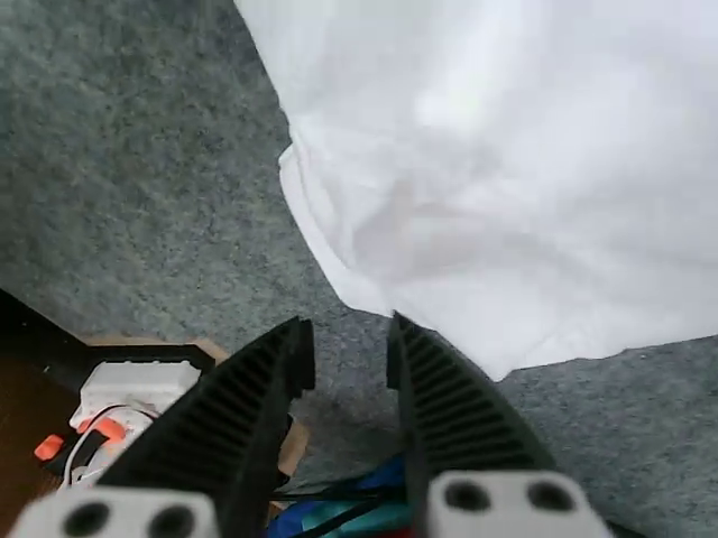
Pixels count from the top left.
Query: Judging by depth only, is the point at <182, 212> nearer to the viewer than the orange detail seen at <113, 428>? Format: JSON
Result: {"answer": true}
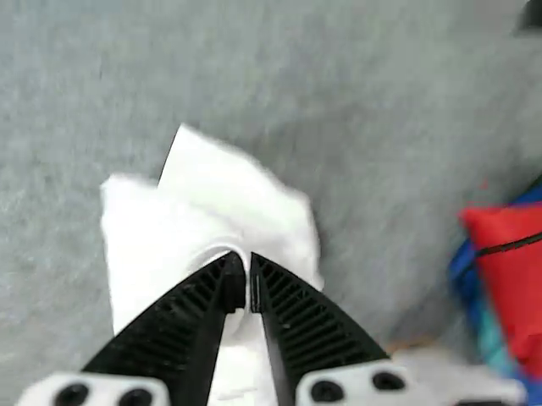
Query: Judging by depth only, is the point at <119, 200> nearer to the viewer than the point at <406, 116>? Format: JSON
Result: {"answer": true}
